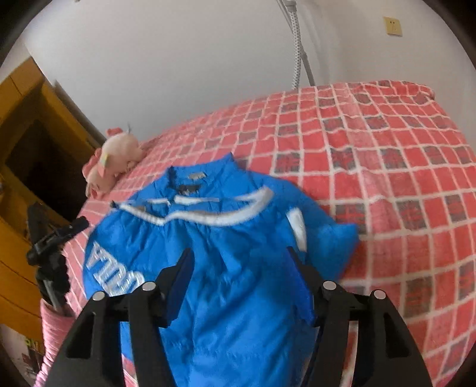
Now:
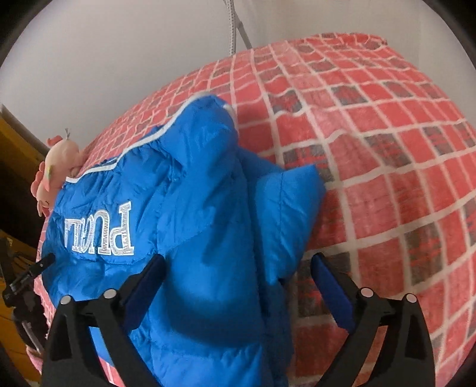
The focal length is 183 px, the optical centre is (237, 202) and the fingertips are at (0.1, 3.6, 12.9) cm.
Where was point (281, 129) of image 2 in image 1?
[337, 185]
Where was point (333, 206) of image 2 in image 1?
[362, 253]
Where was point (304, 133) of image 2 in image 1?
[354, 192]
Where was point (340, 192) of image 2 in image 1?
[369, 243]
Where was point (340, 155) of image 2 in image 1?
[376, 215]
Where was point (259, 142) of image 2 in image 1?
[319, 192]
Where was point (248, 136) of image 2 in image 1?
[311, 184]
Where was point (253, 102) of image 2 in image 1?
[317, 151]
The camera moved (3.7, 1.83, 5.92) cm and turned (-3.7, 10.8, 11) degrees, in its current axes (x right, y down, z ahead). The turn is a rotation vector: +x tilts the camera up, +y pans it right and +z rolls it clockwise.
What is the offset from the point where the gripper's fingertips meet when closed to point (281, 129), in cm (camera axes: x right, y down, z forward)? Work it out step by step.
Match in image 1: (337, 185)
Lens distortion: large, but it has little effect on this depth
Corrected for the turn = (337, 185) rotated by (3.7, -10.8, -11) degrees = (291, 160)
Disparity in y = 160 - 129 = 31 px
Pixels from centre = 160 - 202 = -42 px
Depth = (focal length · move down - pixels from centre · move ahead) / disparity = (183 · 1.83 - (-42) · 5.92) / 31 = (334.89 - (-248.64)) / 31 = 583.53 / 31 = 18.8 cm
Right of the camera ≈ 4.9 cm
Down from the camera ≈ -8.0 cm
From the fingertips = (right, down, depth) - fingertips = (4.9, -8.0, 18.8) - (0.1, 3.6, 12.9) = (4.8, -11.6, 5.9) cm
Is that point where the fingertips would close? no
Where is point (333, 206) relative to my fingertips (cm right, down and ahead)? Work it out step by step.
Match in image 1: (362, 253)
Lens distortion: too large to triangulate
Depth by eye ≈ 13.5 cm
Right of the camera ≈ 7.8 cm
Down from the camera ≈ 0.3 cm
From the fingertips = (right, down, depth) - fingertips = (7.8, 0.3, 13.5) - (0.1, 3.6, 12.9) = (7.7, -3.3, 0.6) cm
Is that point where the fingertips would close? no
